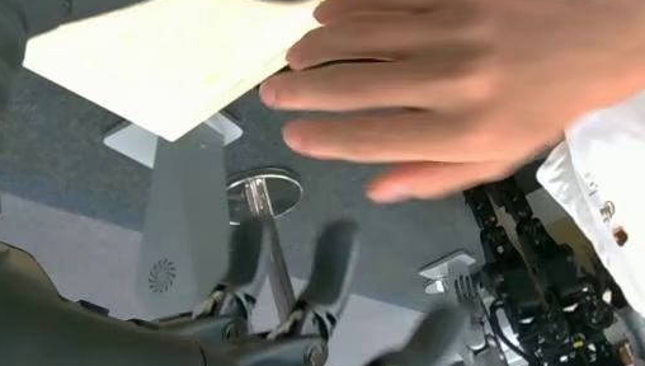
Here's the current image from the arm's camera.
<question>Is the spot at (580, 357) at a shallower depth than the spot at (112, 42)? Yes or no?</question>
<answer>No</answer>
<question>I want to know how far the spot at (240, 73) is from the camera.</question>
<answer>58.3cm</answer>
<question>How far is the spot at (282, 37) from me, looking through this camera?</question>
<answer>55.5cm</answer>
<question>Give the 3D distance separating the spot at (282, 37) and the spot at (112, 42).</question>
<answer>14.9cm</answer>
